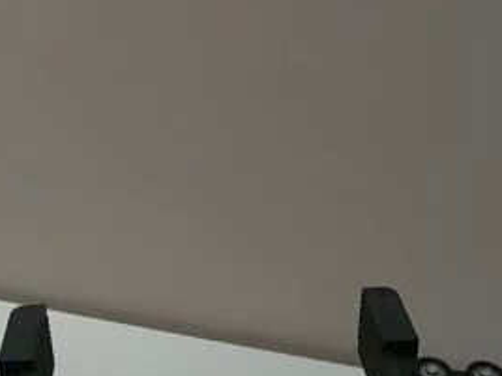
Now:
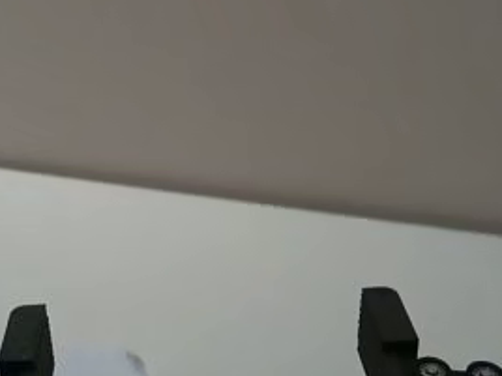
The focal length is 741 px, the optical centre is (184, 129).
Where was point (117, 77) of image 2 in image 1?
[139, 220]
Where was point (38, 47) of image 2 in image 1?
[62, 187]
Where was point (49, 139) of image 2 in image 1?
[68, 278]
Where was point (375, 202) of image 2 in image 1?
hidden
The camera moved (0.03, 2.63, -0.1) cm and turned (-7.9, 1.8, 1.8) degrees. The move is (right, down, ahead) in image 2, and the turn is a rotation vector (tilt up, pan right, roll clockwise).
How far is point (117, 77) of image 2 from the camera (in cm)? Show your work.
Same point in image 1: (139, 220)
Lens distortion: small
Corrected for the turn = (139, 220) rotated by (7.9, -1.8, -1.8) degrees = (117, 119)
Disparity in y = 119 − 77 = 42 px
Pixels from centre = 119 − 129 = -10 px
Depth = (focal length × move down − pixels from centre × move ahead) ÷ disparity = (741 × 2.63 − (-10) × (-0.1)) ÷ 42 = (1948.83 − 1) ÷ 42 = 1947.83 ÷ 42 = 46.4 cm
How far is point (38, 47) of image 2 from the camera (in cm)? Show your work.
Same point in image 1: (62, 187)
Lens distortion: small
Corrected for the turn = (62, 187) rotated by (7.9, -1.8, -1.8) degrees = (38, 89)
Disparity in y = 89 − 47 = 42 px
Pixels from centre = 89 − 129 = -40 px
Depth = (focal length × move down − pixels from centre × move ahead) ÷ disparity = (741 × 2.63 − (-40) × (-0.1)) ÷ 42 = (1948.83 − 4) ÷ 42 = 1944.83 ÷ 42 = 46.3 cm
